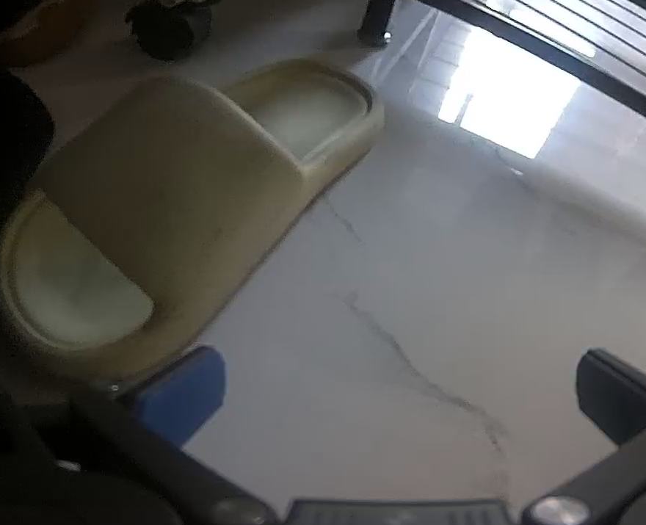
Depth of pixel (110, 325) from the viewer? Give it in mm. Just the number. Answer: 197
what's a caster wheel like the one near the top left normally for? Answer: It lets furniture or equipment roll across the floor.
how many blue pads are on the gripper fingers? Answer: There is one blue pad visible, on the left finger.
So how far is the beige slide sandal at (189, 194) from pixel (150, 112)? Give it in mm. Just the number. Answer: 35
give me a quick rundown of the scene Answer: The gripper is over a glossy pale floor with grey marble-style veins, and a beige slide sandal lies on the left. A black caster wheel and part of a dark metal frame are near the top edge. Bright light reflects off the floor at the upper right, while the left side is quite dark.
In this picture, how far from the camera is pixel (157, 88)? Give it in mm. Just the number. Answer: 200
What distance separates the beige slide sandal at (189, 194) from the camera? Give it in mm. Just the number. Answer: 200
